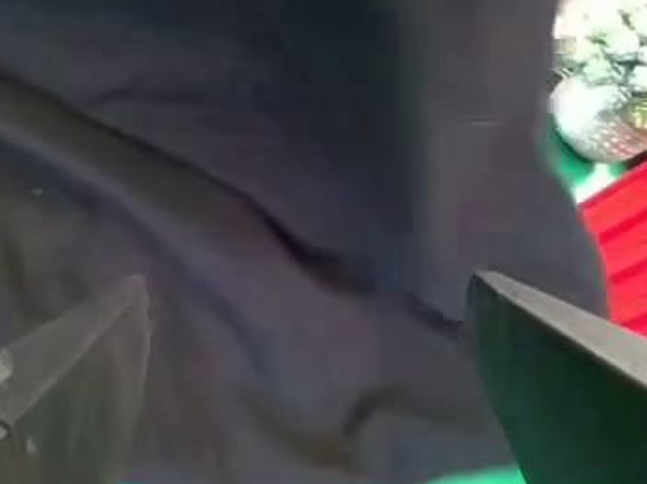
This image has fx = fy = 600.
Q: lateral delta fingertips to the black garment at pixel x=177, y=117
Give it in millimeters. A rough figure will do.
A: Roughly 35 mm left for the black garment at pixel x=177, y=117.
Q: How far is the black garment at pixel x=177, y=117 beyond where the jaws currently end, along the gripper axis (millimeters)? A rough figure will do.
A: About 120 mm along the axis.
